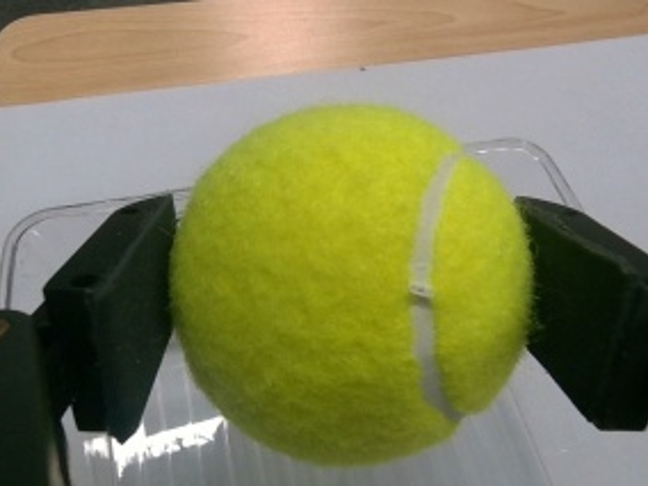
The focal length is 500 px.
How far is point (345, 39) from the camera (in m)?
0.315
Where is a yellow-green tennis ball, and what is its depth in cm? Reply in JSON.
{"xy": [352, 272], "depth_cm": 7.6}
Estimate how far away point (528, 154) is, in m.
0.252
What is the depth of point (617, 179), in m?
0.249
